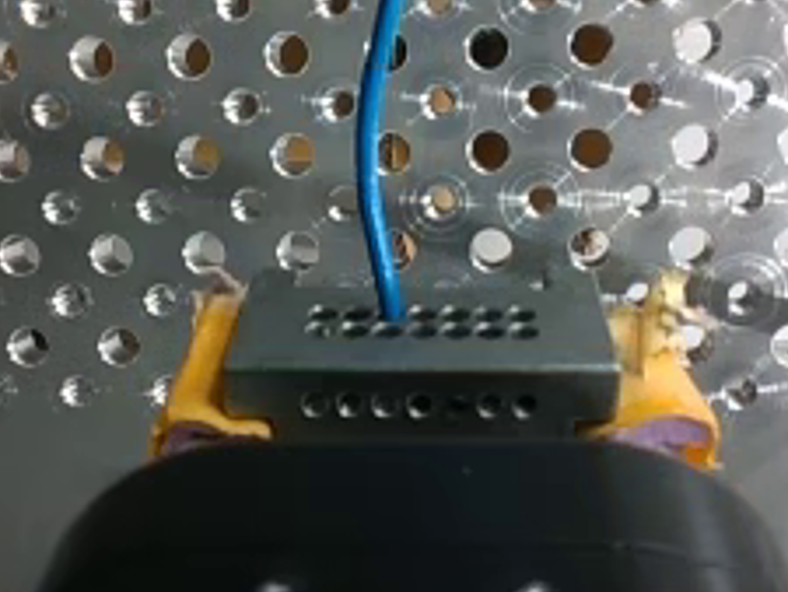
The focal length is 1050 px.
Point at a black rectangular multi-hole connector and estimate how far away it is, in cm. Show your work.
Position in the image: (495, 359)
Opposite edges: (229, 355), (614, 355)
Size in the image = 614 − 229 = 385 px
Physical size ≈ 4.2 cm
Distance from the camera = focal length × physical size ÷ size in the image = 1050 × 4.2 ÷ 385 = 11.5 cm
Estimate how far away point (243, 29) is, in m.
0.210
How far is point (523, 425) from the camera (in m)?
0.114
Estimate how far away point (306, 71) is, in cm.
21.0
